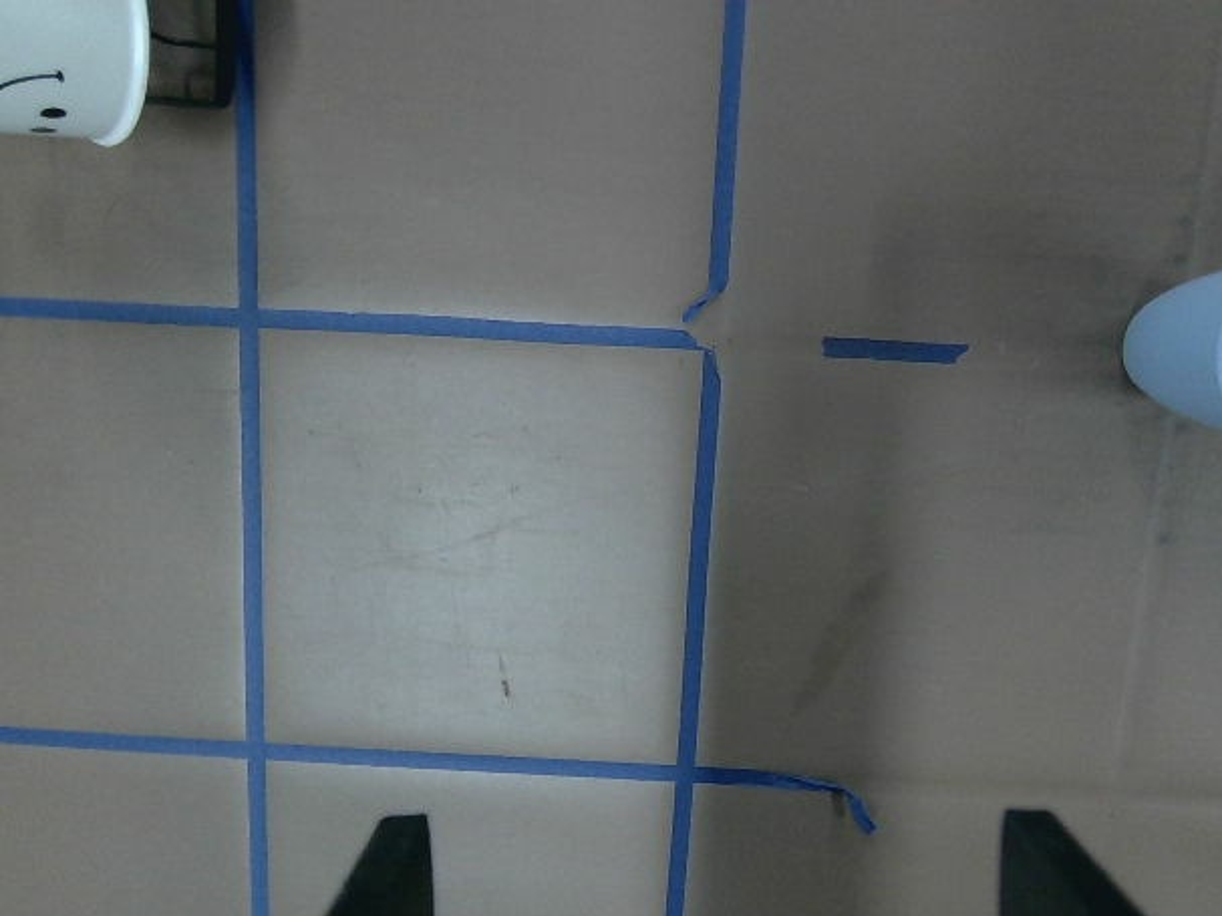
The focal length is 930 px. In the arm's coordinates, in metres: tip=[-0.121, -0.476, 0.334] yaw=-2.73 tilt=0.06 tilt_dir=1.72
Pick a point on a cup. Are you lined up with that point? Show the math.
Cup: at (73, 55)
Spot straight below the gripper: (683, 488)
Error right in the image ≈ -0.230 m
Error up in the image ≈ 0.186 m
Image right, in the arm's axes = (cos(yaw), sin(yaw)) = (cos(-2.73), sin(-2.73)) = (-0.916, -0.400)
Image up, in the arm's axes = (-sin(yaw), cos(yaw)) = (0.400, -0.916)
Move = error right · image right + error up · image up = -0.230 · (-0.916, -0.400) + 0.186 · (0.400, -0.916) = (0.285, -0.078) m
New position = tip + move = (-0.121, -0.476) + (0.285, -0.078) = (0.164, -0.554) m
Length of the move = √(0.285² + (-0.078)²) = 0.295 m
Lined up (within 0.02 m)? 0.295 ≥ 0.02, so no
